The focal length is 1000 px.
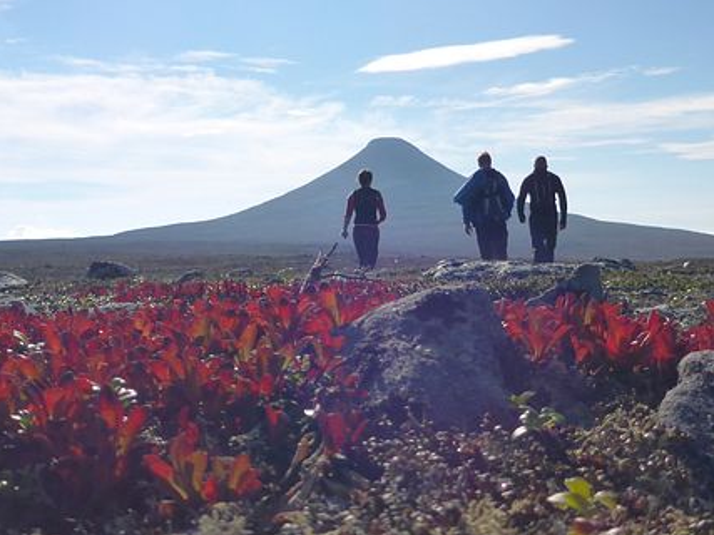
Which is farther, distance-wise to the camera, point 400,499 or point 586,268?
point 586,268

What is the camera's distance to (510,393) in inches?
226

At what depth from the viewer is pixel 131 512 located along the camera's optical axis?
4.32 meters

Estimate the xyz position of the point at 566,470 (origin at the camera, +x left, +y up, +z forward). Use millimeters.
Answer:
(-955, -928, 4567)

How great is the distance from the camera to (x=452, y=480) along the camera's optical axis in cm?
439

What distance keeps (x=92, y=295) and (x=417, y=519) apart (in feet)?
38.2

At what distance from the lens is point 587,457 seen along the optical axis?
4.62 meters

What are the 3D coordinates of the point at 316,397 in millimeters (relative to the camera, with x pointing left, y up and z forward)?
(223, -719, 5540)

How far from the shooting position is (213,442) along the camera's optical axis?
201 inches

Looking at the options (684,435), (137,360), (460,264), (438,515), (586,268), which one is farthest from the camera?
(460,264)

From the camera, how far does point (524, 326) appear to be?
21.0ft

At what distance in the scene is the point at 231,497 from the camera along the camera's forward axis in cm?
426

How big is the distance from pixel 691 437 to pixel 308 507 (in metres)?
1.89

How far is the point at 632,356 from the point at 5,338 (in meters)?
4.50

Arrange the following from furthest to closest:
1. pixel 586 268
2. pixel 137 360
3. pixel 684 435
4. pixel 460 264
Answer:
1. pixel 460 264
2. pixel 586 268
3. pixel 137 360
4. pixel 684 435

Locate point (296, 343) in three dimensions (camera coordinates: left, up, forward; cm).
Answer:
(39, -49, 639)

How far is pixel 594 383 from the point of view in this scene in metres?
5.95

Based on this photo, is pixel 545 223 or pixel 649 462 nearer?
pixel 649 462

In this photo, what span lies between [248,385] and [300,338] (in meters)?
1.37

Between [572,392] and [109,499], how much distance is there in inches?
108

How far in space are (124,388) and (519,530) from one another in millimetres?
2579

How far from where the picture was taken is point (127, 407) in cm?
538

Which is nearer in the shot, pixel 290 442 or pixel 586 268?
pixel 290 442
